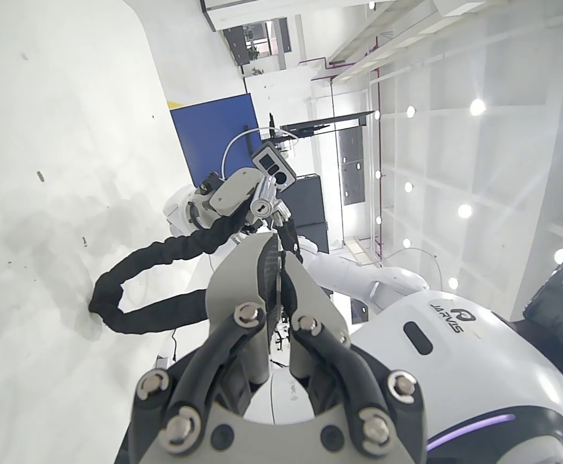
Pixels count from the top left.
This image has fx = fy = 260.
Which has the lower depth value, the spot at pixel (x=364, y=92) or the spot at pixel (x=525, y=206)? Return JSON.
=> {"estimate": "spot at pixel (x=525, y=206)"}
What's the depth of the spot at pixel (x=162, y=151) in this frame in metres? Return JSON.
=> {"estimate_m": 0.60}
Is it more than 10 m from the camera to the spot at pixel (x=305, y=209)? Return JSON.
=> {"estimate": false}
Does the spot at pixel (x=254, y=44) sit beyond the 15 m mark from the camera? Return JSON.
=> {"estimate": false}
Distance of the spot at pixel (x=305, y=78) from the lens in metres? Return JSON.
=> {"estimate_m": 6.61}
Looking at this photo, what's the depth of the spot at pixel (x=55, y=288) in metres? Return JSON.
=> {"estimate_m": 0.24}
